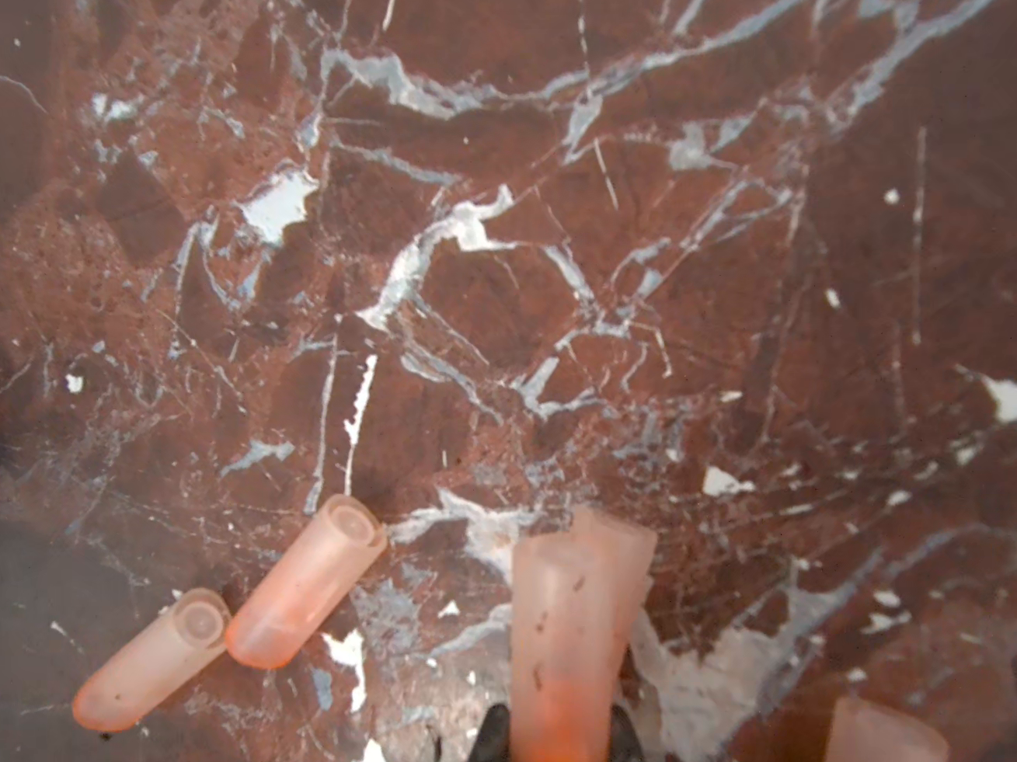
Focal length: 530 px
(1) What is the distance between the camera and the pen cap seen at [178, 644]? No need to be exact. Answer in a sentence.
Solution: I'd estimate 0.12 m.
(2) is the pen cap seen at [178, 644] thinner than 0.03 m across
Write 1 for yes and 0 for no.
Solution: 1
